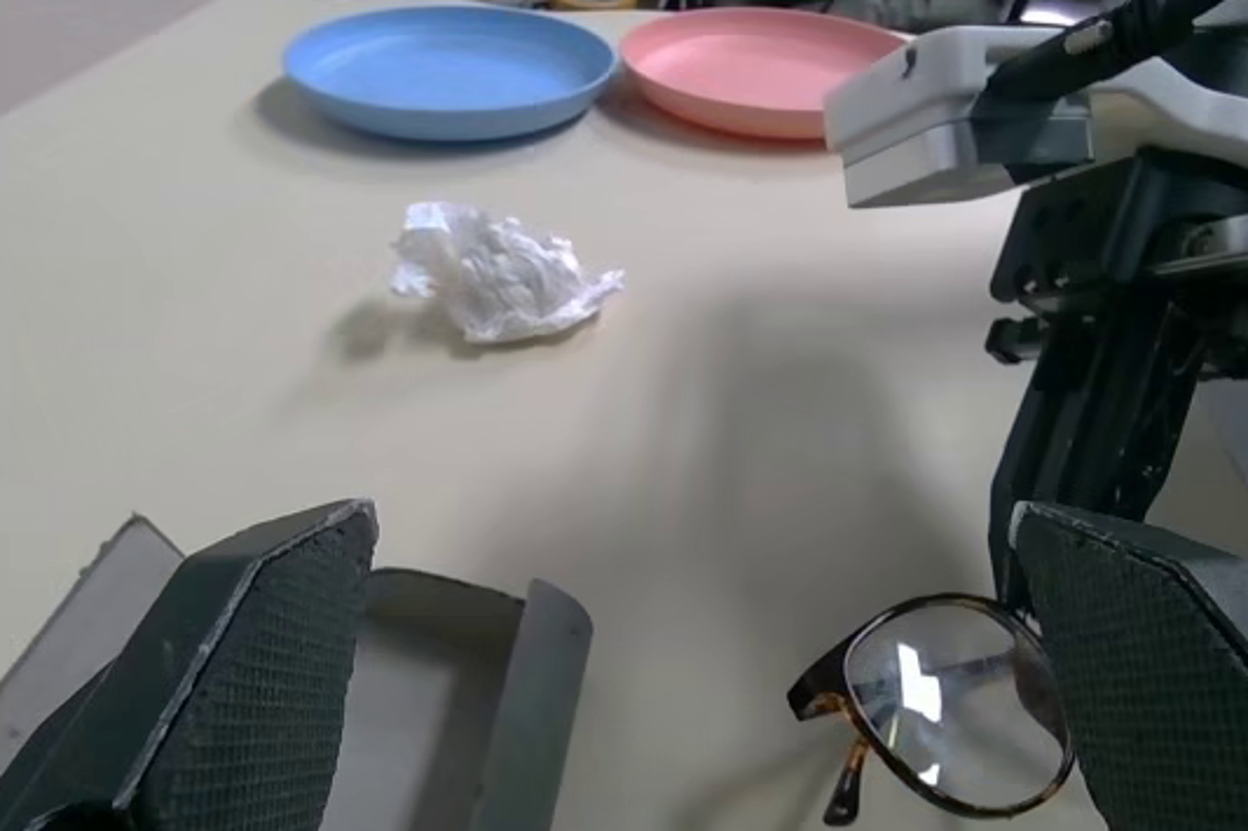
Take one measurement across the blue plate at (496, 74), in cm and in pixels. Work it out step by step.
Real size ≈ 18.4 cm
Edges: (286, 74), (612, 74)
Apparent size = 612 − 286 = 326 px
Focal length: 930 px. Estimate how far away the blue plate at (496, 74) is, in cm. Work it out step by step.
Distance from the camera = focal length × real size / apparent size = 930 × 18.4 / 326 = 52.5 cm
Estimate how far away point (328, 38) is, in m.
0.577
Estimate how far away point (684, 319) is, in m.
0.370
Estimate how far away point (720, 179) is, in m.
0.478
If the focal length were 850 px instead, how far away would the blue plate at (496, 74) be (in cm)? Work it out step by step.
Distance from the camera = focal length × real size / apparent size = 850 × 18.4 / 326 = 48.0 cm
